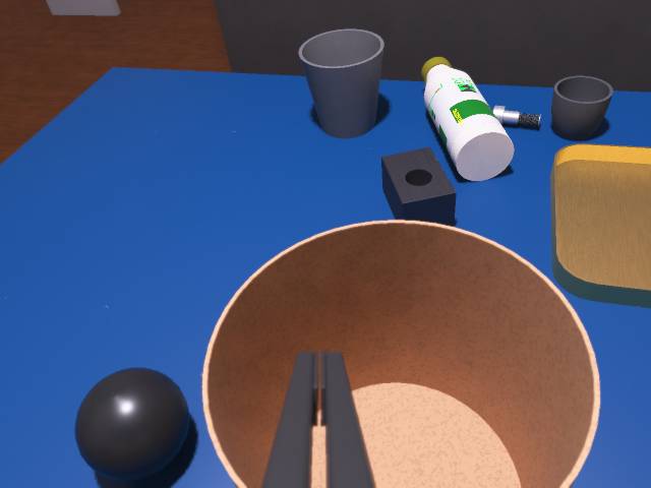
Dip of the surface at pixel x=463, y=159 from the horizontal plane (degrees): 89
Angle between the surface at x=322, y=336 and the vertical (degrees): 2
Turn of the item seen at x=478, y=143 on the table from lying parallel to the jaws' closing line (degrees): 83
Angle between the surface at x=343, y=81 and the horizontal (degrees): 82
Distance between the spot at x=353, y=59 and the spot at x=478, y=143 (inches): 6.6
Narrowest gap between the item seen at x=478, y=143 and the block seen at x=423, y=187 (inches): 0.7
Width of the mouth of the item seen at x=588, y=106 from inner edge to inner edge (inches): 1.6
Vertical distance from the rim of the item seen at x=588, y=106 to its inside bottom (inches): 1.4
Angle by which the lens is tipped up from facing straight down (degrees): 46
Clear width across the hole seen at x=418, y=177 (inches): 0.8
